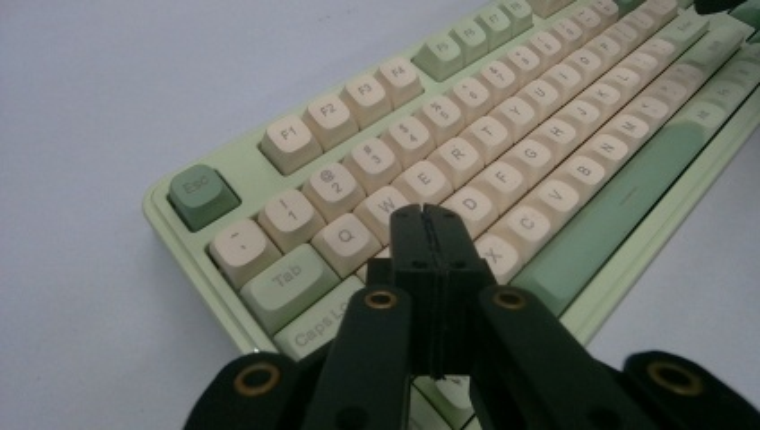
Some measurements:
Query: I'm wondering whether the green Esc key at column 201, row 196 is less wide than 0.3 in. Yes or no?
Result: No.
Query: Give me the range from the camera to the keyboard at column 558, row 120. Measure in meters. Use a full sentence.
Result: The camera sees the keyboard at column 558, row 120 at a depth of 0.168 m.
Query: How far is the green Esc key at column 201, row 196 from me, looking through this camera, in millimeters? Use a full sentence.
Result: The range from the camera to the green Esc key at column 201, row 196 is 131 mm.
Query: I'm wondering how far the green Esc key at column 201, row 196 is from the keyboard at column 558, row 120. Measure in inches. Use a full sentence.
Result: Taking depth into account, the keyboard at column 558, row 120 and the green Esc key at column 201, row 196 are 5.8 in apart.
